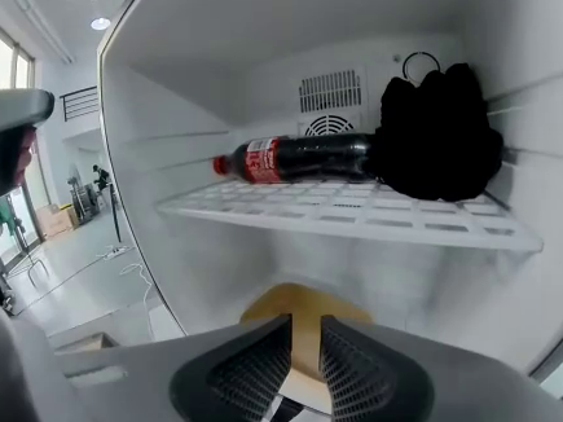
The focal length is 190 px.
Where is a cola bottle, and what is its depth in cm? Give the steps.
Location: (329, 155)
Endpoints: (294, 137), (295, 180)
Size in the image = sqrt((295 - 294)**2 + (180 - 137)**2) = 43 px
Real size ~ 5.1 cm
Distance from the camera = focal length * real size / size in the image = 190 * 5.1 / 43 = 22.5 cm
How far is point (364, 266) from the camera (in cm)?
32.5
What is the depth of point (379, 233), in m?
0.107
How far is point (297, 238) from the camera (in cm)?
36.8
